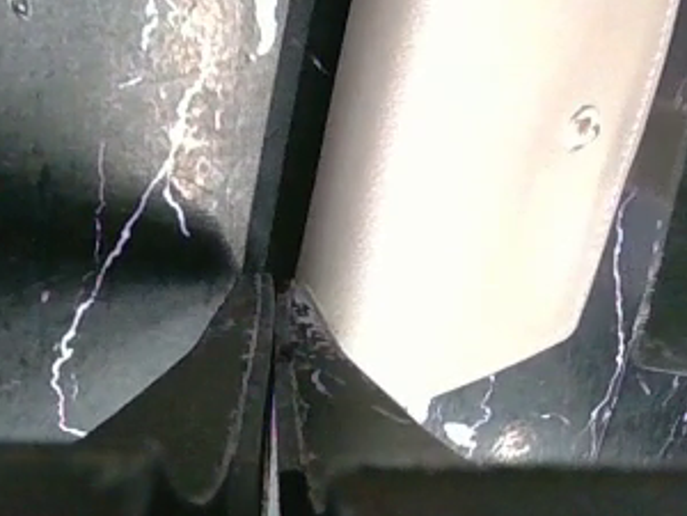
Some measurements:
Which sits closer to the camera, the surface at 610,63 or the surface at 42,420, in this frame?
surface at 42,420

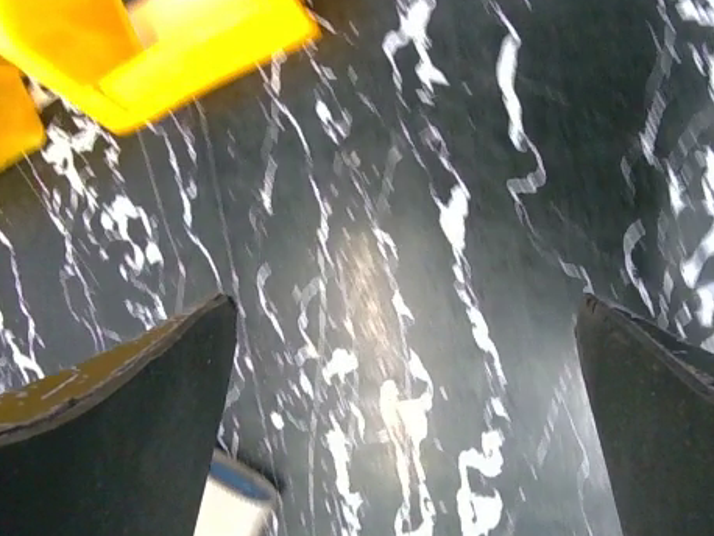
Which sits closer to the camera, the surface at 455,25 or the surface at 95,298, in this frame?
surface at 455,25

